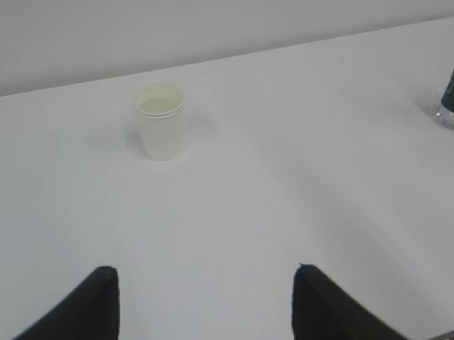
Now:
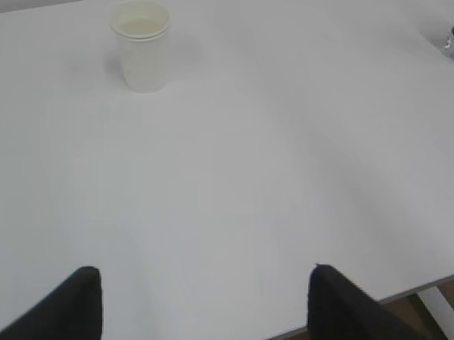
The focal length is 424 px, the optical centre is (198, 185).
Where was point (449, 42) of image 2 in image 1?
[439, 111]
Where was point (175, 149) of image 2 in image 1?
[189, 212]
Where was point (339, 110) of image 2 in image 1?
[339, 175]
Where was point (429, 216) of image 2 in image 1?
[428, 274]
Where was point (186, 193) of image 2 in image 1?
[200, 253]
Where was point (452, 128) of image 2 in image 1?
[446, 190]
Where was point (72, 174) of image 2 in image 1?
[96, 237]
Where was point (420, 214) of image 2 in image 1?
[420, 272]
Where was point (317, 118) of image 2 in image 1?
[320, 183]
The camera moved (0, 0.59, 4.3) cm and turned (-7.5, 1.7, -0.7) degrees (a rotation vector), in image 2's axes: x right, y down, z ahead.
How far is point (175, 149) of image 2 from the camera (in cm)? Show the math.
In image 1: (189, 212)
Lens distortion: small
Without the rotation = (189, 212) rotated by (7.5, -1.7, 0.7) degrees = (176, 156)
Disparity in y = 156 - 149 = 7 px, too small to triangulate
Depth ≈ 46.9 cm
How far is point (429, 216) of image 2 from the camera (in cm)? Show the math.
In image 1: (428, 274)
Lens distortion: small
Without the rotation = (428, 274) rotated by (7.5, -1.7, 0.7) degrees = (407, 219)
Disparity in x = 407 - 429 = -22 px
Pixels from centre = 407 - 198 = 209 px
Depth = (focal length * move right - pixels from centre * move ahead) / disparity = (424 * 0 - 209 * 4.3) / (-22) = (0 - 898.7) / (-22) = -898.7 / (-22) = 40.9 cm
